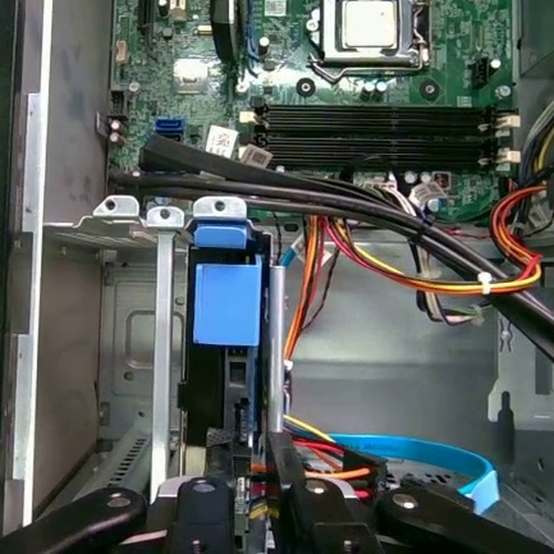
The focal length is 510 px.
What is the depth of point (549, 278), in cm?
26.6
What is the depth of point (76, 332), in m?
0.267
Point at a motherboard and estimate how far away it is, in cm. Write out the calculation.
Position in the image: (353, 60)
Edges: (111, 80), (512, 80)
Apparent size = 512 − 111 = 401 px
Actual size ≈ 24.4 cm
Depth = focal length × actual size / apparent size = 510 × 24.4 / 401 = 31.0 cm
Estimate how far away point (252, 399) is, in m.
0.168
